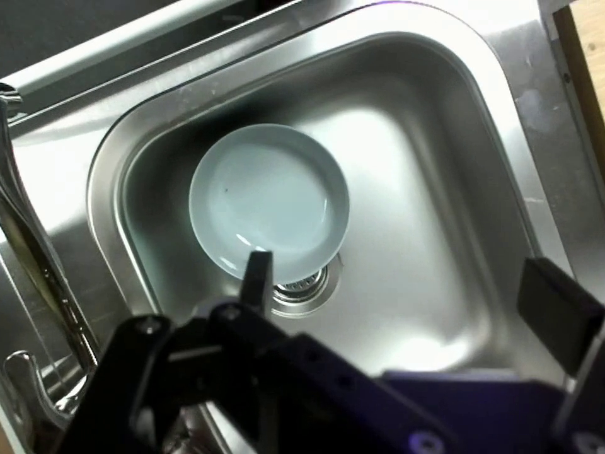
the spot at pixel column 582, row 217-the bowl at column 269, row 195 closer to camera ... spot at pixel column 582, row 217
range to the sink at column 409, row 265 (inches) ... 22.6
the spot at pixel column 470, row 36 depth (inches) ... 15.5
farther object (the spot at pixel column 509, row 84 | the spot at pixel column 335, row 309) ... spot at pixel column 335, row 309
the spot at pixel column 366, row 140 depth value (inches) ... 21.6
